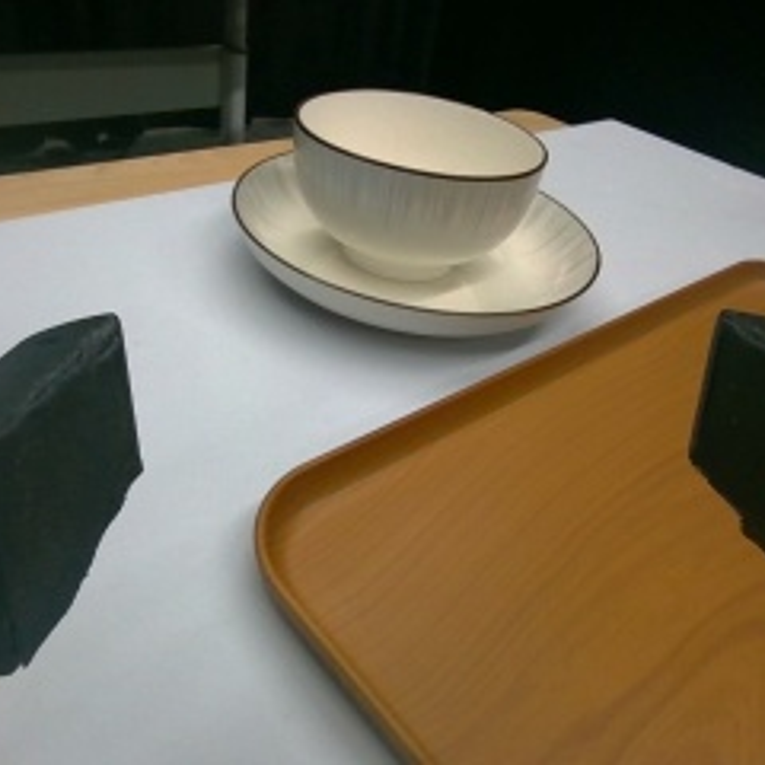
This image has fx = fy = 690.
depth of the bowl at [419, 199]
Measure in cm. Roughly 27.6cm
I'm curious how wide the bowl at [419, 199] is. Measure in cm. Roughly 10.2cm
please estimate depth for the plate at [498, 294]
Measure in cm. Roughly 33.9cm
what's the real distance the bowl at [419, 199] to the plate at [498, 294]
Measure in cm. Roughly 8.2cm
